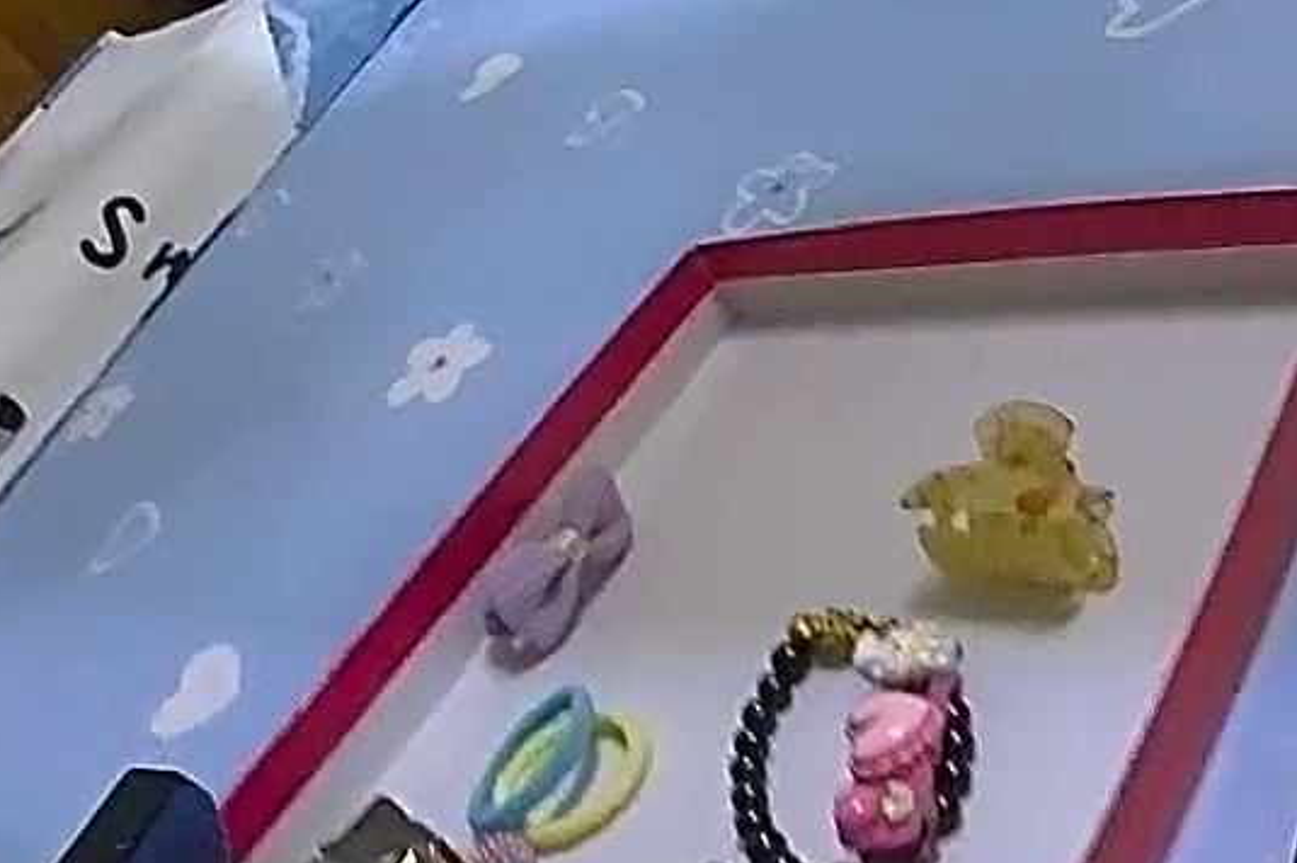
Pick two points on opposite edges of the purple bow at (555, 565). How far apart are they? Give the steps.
Actual span ≈ 5.1 cm
Endpoints: (495, 649), (613, 485)
Span in pixels = sqrt((613 - 495)^2 + (649 - 485)^2) = 202 px
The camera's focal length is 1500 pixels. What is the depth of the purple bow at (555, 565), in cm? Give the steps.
Distance = focal length * actual span / span in pixels = 1500 * 5.1 / 202 = 37.9 cm
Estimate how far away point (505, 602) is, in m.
0.360
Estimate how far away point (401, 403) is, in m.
0.521
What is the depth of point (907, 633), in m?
0.291
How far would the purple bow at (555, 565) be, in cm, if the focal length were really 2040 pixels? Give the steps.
Distance = focal length * actual span / span in pixels = 2040 * 5.1 / 202 = 51.5 cm
